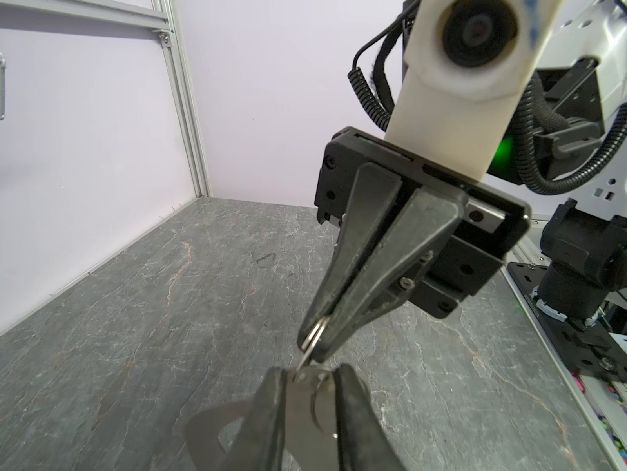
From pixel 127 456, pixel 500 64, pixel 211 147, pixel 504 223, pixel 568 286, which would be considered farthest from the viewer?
pixel 211 147

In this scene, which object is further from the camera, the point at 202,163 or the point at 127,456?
the point at 202,163

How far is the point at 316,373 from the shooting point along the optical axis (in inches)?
3.63

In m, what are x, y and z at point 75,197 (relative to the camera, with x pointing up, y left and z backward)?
(0.065, 0.431, -0.462)

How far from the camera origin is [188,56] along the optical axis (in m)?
0.637

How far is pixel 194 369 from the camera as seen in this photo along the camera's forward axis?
313mm

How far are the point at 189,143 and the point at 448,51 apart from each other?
75.6cm

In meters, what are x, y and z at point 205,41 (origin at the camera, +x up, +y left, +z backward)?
(0.429, 0.257, -0.614)

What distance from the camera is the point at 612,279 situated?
0.315 meters

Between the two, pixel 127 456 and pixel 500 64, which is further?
pixel 127 456

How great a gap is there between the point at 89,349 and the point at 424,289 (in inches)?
16.19

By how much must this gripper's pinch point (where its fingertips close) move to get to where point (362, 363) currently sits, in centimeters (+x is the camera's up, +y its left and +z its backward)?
(-9.3, -6.3, -22.8)

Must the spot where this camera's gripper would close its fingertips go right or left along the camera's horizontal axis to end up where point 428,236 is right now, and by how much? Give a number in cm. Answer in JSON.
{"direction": "right", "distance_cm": 5.0}

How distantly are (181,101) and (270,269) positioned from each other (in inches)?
19.76

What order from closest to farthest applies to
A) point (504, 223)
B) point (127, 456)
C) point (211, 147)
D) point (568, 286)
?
point (504, 223), point (127, 456), point (568, 286), point (211, 147)

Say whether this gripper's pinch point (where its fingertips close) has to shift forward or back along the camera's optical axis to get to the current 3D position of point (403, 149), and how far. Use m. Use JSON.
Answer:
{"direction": "forward", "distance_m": 0.045}

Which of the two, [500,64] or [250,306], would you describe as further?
[250,306]

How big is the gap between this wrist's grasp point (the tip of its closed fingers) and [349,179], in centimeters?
9.4

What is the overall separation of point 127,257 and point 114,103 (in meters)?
0.291

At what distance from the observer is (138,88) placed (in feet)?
1.834

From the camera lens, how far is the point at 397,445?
0.834 ft

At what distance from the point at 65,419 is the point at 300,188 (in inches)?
23.06

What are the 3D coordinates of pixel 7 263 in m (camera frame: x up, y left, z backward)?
(-0.039, 0.455, -0.377)

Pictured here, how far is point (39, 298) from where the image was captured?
40.5 centimetres

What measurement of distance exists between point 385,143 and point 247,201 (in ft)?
2.012

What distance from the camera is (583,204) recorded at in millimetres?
326

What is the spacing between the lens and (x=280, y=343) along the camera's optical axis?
0.343 meters
